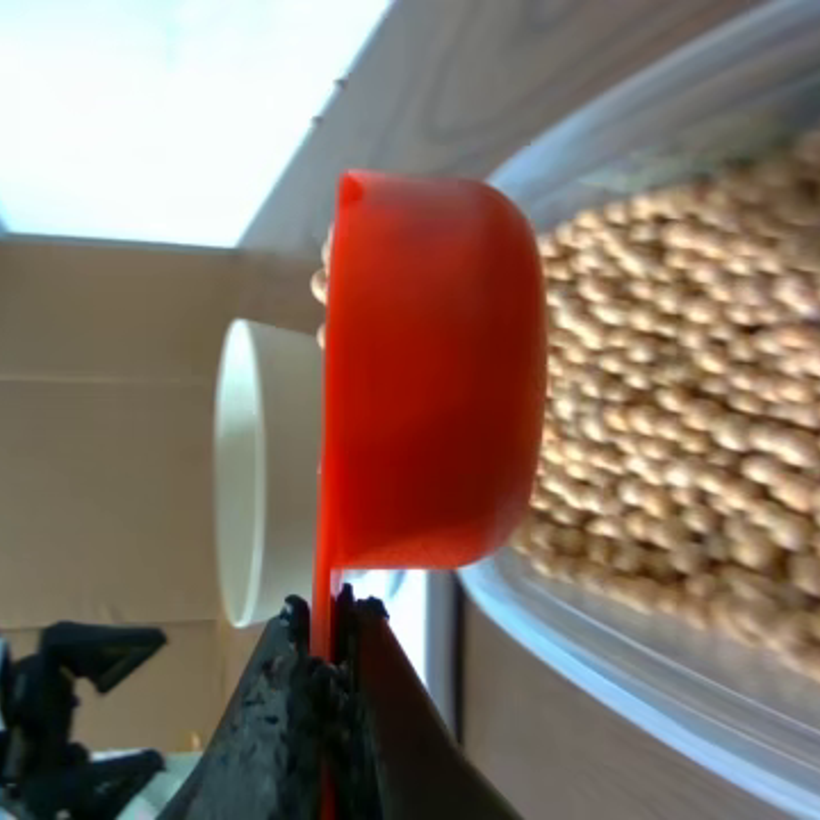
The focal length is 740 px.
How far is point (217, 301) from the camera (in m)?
1.187
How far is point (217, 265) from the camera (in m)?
1.186
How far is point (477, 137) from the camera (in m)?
0.359
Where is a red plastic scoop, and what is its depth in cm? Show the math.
Position in the image: (436, 297)
Opposite edges: (324, 413), (540, 424)
Span in the image = sqrt((540 - 324)**2 + (424 - 413)**2) = 216 px
Physical span ~ 2.9 cm
Distance from the camera = focal length * physical span / span in the image = 740 * 2.9 / 216 = 9.9 cm
